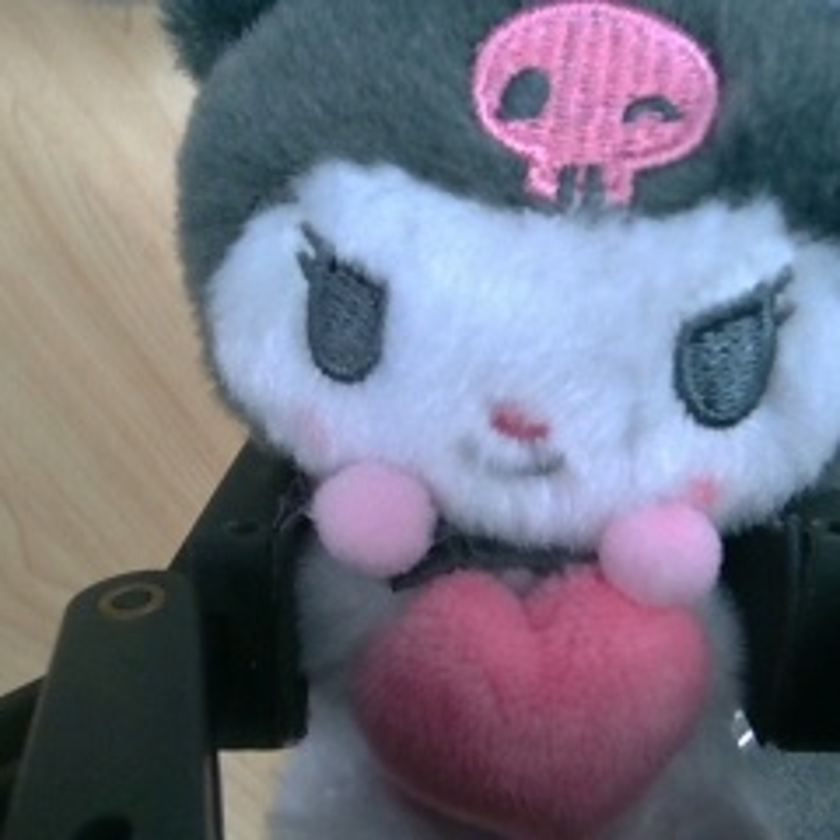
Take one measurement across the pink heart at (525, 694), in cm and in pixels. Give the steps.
Real span ≈ 2.8 cm
Opposite edges: (385, 633), (667, 757)
Apparent span = √((667 - 385)² + (757 - 633)²) = 308 px
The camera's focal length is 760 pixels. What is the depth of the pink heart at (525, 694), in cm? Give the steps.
Depth = focal length · real span / apparent span = 760 · 2.8 / 308 = 6.9 cm
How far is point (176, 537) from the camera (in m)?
0.304
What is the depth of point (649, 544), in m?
0.070
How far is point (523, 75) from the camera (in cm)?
6.1
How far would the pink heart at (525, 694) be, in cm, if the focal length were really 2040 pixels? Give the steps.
Depth = focal length · real span / apparent span = 2040 · 2.8 / 308 = 18.5 cm
